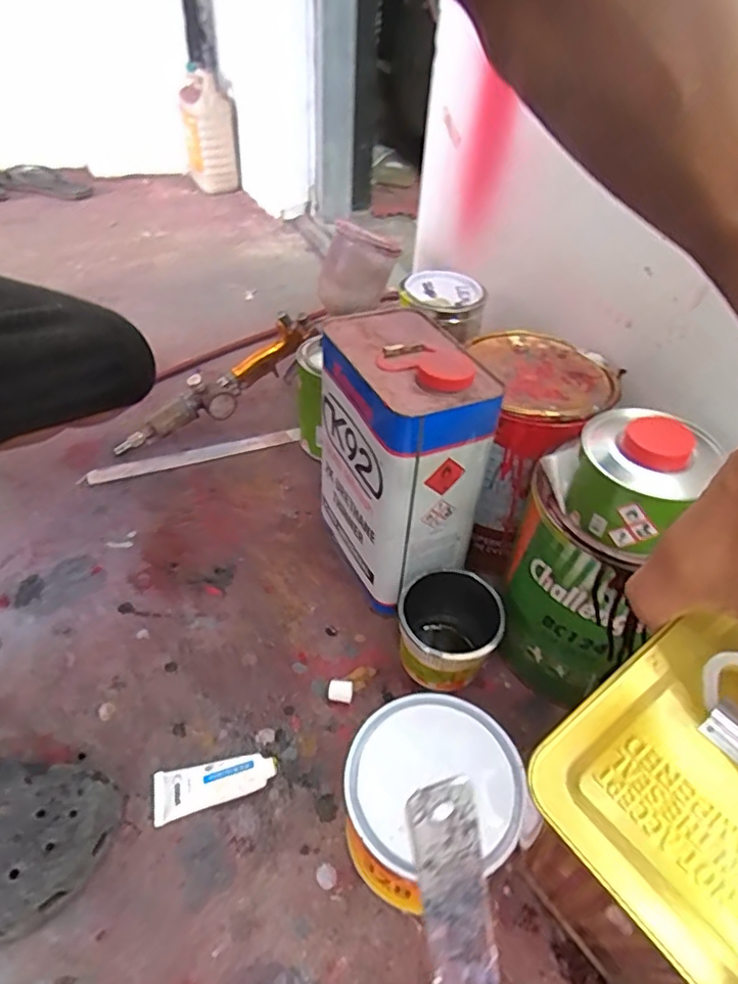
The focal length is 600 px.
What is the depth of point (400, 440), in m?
0.53
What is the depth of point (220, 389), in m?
0.78
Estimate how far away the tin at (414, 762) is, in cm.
43.9
